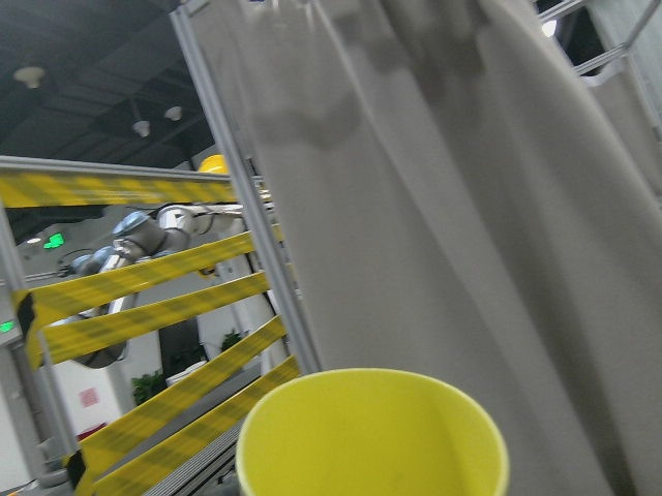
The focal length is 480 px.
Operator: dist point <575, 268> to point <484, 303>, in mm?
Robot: 124 millimeters.
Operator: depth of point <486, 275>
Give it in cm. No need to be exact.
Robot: 62 centimeters.
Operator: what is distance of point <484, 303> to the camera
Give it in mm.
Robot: 612 millimeters.
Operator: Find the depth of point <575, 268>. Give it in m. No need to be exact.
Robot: 0.61 meters.
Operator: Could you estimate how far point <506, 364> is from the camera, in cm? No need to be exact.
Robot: 65 centimeters.
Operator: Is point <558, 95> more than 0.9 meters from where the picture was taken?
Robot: No.
